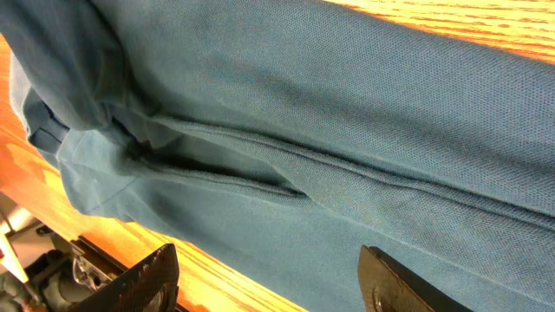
Input: Based on this wrist cam shot, is the dull-blue garment at x=297, y=131 left of where the TCP is now?
Output: no
Input: On the wrist camera, does the arm need to shift up or down to be pointed dead at the dull-blue garment at x=297, y=131?
Output: Seen from the hand camera, aiming at the dull-blue garment at x=297, y=131 calls for a shift up.
Input: How far does the hand have to reach forward to get level with the dull-blue garment at x=297, y=131 (centimeters)?
Output: The forward distance from the fingertips along the gripper's pointing direction to the dull-blue garment at x=297, y=131 is 8.9 cm.
